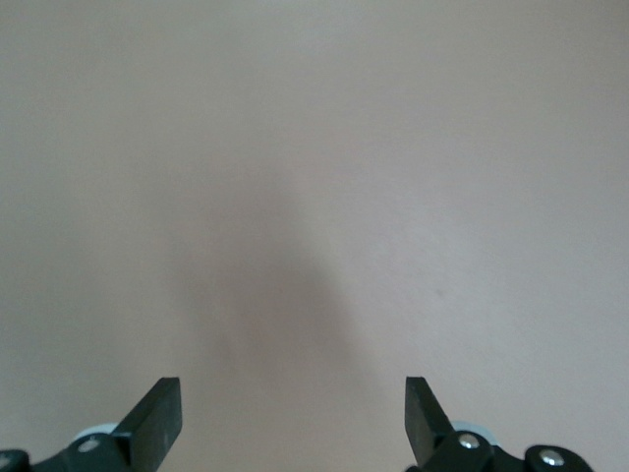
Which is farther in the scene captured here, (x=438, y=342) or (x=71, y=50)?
(x=71, y=50)

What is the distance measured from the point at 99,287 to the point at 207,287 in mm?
100

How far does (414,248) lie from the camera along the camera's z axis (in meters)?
0.313

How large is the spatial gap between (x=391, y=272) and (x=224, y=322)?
0.482 feet

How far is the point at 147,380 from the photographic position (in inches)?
12.88

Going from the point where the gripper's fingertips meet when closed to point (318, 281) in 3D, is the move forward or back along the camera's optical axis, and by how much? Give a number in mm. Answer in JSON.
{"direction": "forward", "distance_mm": 154}

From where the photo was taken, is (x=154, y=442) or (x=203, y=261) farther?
(x=203, y=261)

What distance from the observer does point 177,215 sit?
33.5 centimetres

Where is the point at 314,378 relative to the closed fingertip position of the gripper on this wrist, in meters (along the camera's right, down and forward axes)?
(0.007, 0.051, 0.149)

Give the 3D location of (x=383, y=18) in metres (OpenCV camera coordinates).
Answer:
(0.058, -0.194, 0.329)

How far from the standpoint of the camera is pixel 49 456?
1.086ft

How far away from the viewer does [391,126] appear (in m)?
0.322

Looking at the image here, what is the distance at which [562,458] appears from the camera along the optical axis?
0.303 ft

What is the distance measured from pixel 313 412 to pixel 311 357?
0.147 feet

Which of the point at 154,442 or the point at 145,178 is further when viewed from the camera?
the point at 145,178

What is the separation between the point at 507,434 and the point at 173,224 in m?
0.324

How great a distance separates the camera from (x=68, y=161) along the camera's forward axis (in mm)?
349

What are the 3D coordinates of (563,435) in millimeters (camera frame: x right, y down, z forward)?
(190, 150, 291)

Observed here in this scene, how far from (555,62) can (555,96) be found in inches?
1.15

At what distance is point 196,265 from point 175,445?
0.506 ft

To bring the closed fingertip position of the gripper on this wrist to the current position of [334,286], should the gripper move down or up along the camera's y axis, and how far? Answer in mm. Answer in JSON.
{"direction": "up", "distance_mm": 24}

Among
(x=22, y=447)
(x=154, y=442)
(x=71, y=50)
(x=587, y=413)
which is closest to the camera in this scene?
(x=154, y=442)

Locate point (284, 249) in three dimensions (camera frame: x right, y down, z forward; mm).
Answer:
(-28, 8, 324)

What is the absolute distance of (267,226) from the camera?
1.071 feet

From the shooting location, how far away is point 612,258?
296mm

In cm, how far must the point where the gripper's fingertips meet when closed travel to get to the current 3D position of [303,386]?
16.1

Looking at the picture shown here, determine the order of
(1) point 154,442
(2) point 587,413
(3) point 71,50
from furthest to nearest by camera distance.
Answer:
(3) point 71,50, (2) point 587,413, (1) point 154,442
